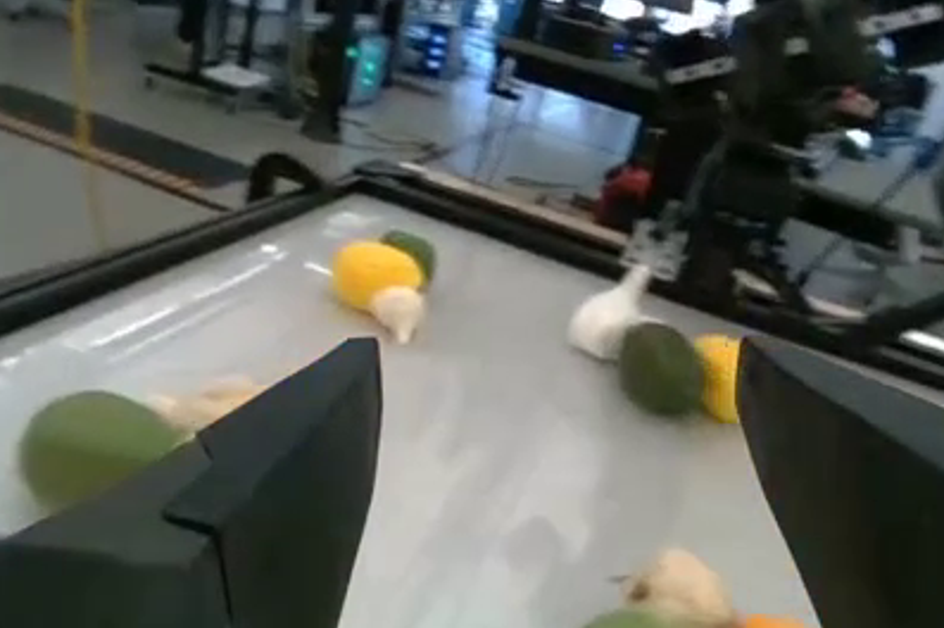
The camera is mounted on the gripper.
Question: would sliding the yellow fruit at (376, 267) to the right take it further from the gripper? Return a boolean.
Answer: False

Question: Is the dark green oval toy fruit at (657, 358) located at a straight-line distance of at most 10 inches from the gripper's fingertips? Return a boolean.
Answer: False

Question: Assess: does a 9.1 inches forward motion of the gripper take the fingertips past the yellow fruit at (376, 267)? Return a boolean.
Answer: False

